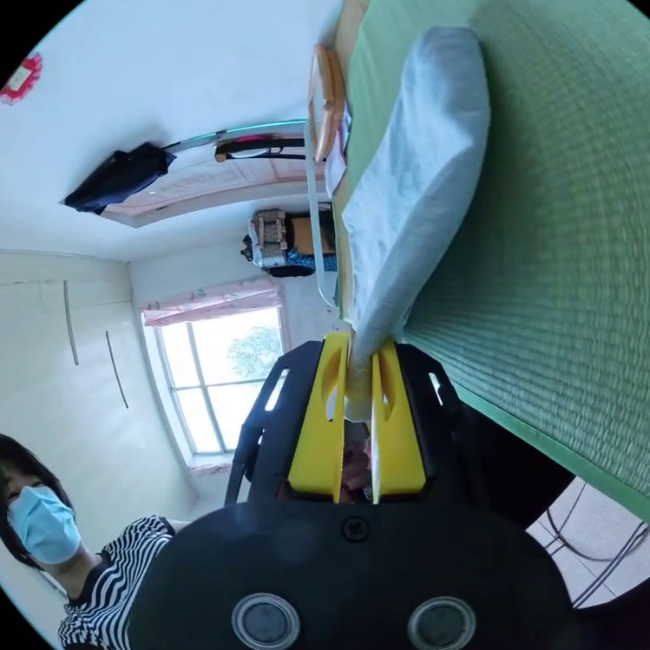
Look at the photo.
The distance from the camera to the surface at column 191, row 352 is 4.147m.
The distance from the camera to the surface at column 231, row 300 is 3.767m.
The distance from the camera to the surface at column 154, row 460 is 3.475m.
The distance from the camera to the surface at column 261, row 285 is 3.725m.
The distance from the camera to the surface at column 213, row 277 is 3.678m.
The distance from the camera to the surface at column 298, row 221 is 2.947m.
